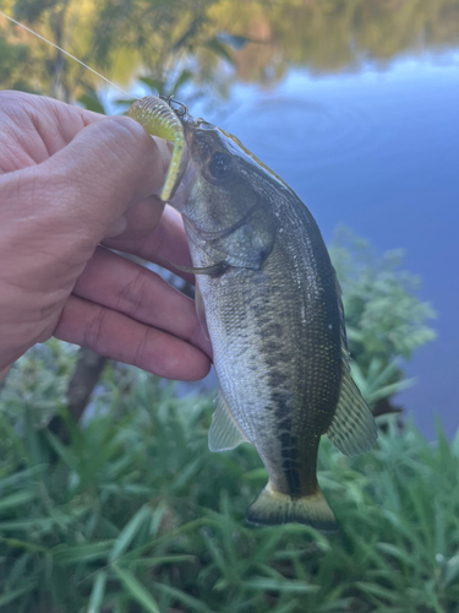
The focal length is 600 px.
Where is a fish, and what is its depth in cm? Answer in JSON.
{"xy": [266, 321], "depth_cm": 27.1}
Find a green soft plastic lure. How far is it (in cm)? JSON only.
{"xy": [164, 130], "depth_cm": 24.8}
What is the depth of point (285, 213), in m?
0.265
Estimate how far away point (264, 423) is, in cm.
28.0
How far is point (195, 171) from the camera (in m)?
0.273
